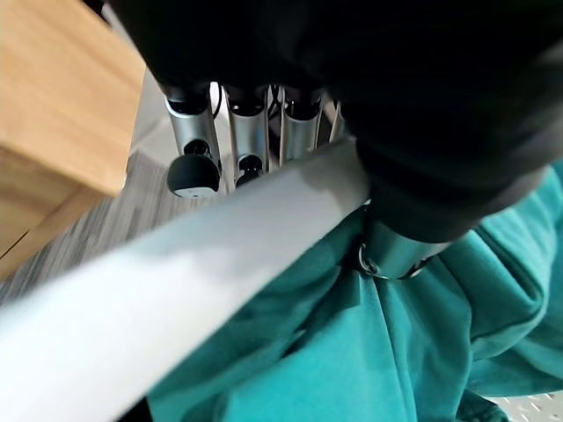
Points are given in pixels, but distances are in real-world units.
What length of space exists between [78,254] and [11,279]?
0.493 feet

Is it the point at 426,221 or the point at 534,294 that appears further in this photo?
the point at 534,294

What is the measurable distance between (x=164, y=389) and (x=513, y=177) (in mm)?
101

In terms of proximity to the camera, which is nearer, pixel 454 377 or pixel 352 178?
pixel 352 178

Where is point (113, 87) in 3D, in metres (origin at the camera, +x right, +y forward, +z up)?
(-0.298, 0.472, 0.242)

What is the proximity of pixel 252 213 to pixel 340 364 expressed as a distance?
6.1 centimetres

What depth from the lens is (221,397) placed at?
7.9 cm

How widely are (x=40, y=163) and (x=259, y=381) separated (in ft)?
1.406

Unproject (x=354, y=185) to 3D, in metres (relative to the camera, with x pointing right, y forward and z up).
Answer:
(0.022, 0.089, 0.014)

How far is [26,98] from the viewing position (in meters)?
0.337

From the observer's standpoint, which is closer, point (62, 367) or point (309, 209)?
point (62, 367)

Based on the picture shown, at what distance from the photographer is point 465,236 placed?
104 mm

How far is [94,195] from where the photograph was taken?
16.02 inches

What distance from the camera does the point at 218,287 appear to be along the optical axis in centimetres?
6.5

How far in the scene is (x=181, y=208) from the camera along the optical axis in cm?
112.3

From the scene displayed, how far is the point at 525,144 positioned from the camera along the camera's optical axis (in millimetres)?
56

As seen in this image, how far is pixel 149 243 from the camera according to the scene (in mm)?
62

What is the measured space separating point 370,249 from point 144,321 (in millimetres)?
75

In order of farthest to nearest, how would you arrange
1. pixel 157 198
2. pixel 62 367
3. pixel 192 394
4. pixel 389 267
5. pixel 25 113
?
pixel 157 198 → pixel 25 113 → pixel 389 267 → pixel 192 394 → pixel 62 367

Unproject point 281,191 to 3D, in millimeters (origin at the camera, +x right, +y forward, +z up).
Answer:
(-1, 78, 11)

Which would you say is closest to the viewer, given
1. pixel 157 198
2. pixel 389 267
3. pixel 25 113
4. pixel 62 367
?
pixel 62 367

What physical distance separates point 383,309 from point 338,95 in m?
0.080

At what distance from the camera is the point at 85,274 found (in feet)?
0.188
